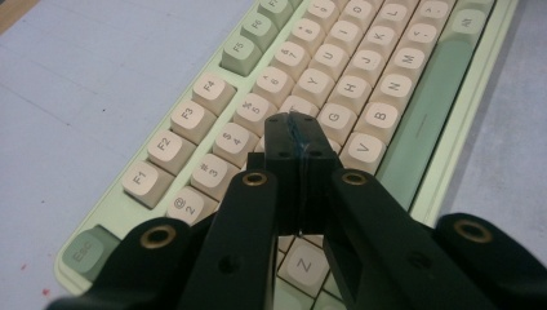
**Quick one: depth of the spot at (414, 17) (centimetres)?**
That's 15.6 cm.

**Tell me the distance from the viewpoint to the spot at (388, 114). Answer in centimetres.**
It's about 13.1 cm away.

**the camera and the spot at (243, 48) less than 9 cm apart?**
no

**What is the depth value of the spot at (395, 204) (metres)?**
Approximately 0.068 m.

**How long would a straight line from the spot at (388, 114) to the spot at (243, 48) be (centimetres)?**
Around 8.4 cm, point to point.

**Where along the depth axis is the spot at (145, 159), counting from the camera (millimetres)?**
140 mm or so.

